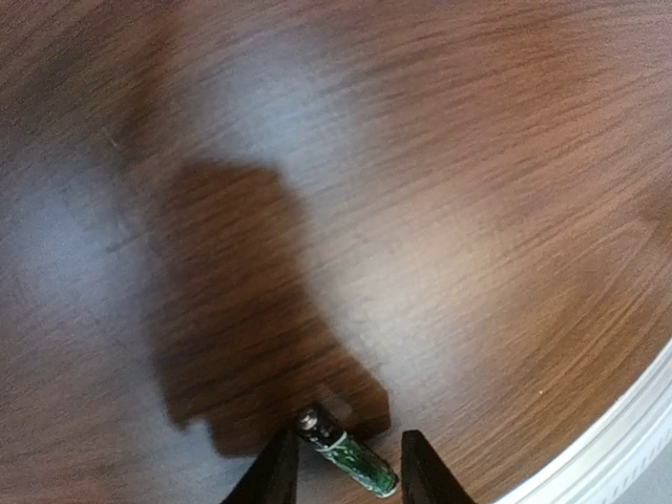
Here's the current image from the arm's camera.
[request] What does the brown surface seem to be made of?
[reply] Wood or wood-look laminate.
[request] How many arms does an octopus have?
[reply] An octopus has eight arms.
[request] please estimate depth for the dark battery @ (344, 456)
[reply] About 93 millimeters.
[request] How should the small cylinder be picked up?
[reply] Pinch it gently around its sides.
[request] distance from camera to point (515, 15)?
[reply] About 85 millimeters.
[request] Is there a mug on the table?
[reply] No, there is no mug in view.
